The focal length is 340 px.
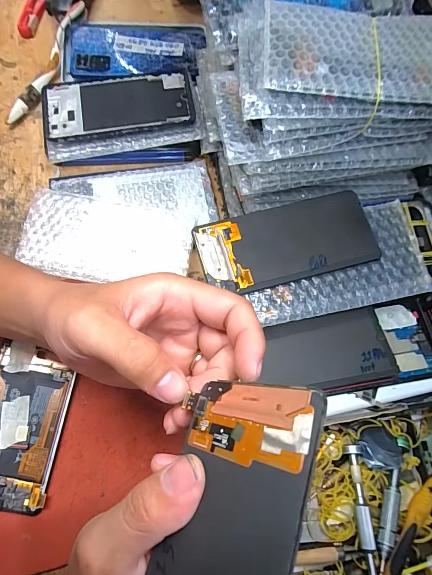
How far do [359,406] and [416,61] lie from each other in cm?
26.6

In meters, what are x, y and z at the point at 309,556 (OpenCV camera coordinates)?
(0.075, 0.217, 0.252)

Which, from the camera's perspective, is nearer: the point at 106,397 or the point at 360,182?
the point at 106,397

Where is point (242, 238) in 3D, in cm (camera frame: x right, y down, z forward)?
(2.0, -3.8, 31.5)

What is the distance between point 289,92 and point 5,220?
0.29 m

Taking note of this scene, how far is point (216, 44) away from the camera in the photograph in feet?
1.03

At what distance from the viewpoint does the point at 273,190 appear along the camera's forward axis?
325 mm

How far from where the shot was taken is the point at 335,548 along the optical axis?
25.7 centimetres

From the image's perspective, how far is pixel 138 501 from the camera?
12.7cm

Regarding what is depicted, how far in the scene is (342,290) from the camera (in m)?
0.31

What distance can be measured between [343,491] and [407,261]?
0.681ft

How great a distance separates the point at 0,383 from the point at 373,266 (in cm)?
34.5

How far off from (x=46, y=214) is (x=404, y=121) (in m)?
0.32

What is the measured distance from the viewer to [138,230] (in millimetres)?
355

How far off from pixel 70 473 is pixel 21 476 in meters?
0.04

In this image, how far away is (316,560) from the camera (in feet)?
0.82

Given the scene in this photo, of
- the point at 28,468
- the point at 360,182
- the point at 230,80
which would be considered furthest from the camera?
the point at 360,182

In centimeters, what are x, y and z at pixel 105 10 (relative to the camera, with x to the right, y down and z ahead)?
(-15.0, -35.2, 50.0)

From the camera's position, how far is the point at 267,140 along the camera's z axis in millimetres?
289

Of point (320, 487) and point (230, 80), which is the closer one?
point (320, 487)

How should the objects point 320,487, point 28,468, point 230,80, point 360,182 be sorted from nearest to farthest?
1. point 28,468
2. point 320,487
3. point 230,80
4. point 360,182

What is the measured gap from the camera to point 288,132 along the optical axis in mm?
290
